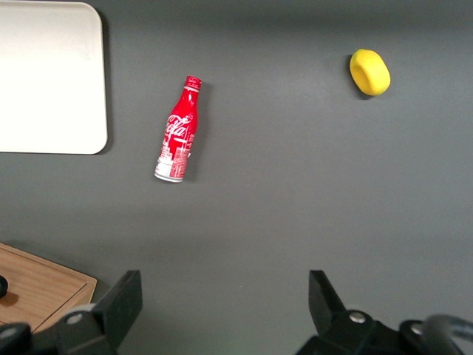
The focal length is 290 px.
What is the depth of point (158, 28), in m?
0.515
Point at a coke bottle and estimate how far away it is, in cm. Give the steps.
Location: (177, 139)
Endpoints: (168, 181), (194, 76)
Apparent size = √((194 - 168)² + (181 - 76)²) = 108 px
Physical size ≈ 19.1 cm
Depth = focal length · physical size / apparent size = 290 · 19.1 / 108 = 51.3 cm
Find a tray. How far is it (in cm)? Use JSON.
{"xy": [51, 80], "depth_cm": 52.7}
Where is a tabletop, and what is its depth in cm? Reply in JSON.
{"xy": [296, 207], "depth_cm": 56.9}
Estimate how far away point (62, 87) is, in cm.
52.9
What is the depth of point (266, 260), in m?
0.586
